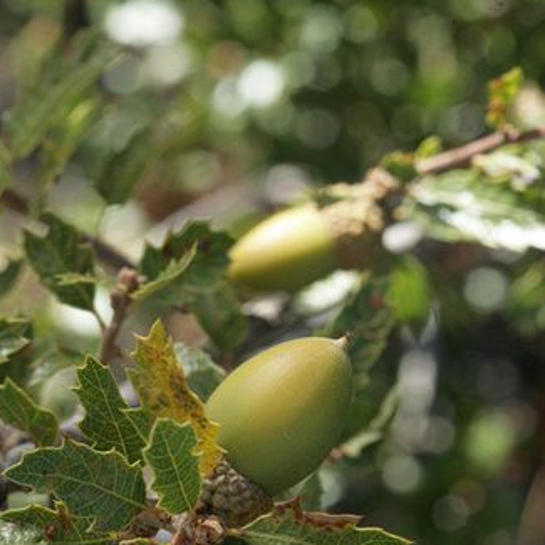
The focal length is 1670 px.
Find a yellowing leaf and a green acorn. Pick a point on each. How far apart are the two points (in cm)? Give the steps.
Yellowing leaf: at (171, 393), depth ≈ 22.3 cm
Green acorn: at (280, 415), depth ≈ 22.1 cm
Gap across the image ≈ 1.5 cm
Depth gap = 22.3 - 22.1 = 0.2 cm
Total distance = √(gap across the image² + depth gap²) = √(1.5² + 0.2²) = 1.5 cm
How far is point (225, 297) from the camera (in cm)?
28.7
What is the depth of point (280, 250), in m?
0.29
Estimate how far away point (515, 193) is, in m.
0.27
